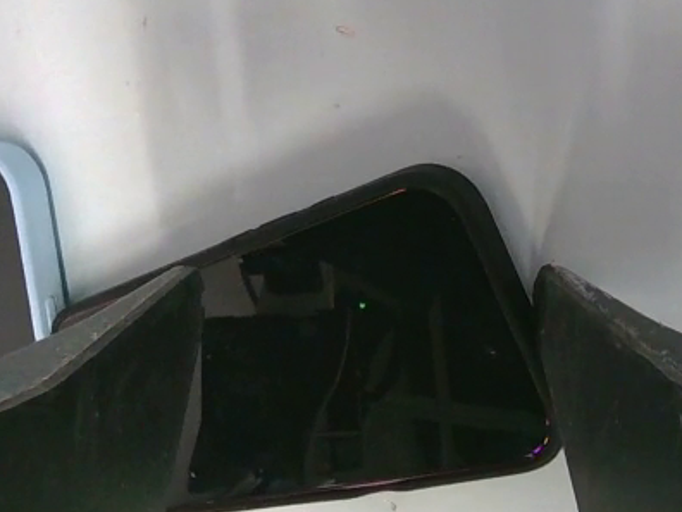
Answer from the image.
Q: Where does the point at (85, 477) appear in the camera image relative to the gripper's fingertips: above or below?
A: below
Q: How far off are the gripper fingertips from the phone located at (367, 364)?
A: roughly 1.2 inches
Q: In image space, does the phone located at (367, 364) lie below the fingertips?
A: yes
